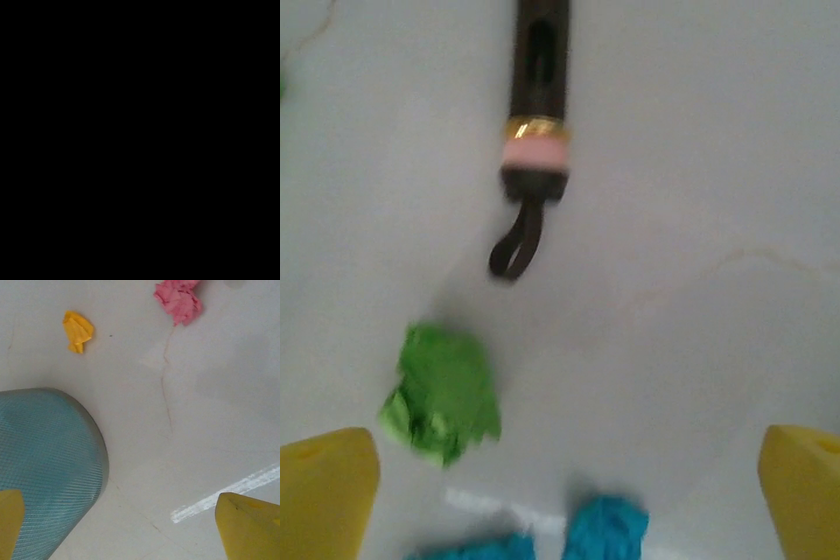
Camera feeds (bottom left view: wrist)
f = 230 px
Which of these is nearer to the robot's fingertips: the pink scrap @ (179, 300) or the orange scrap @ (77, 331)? the pink scrap
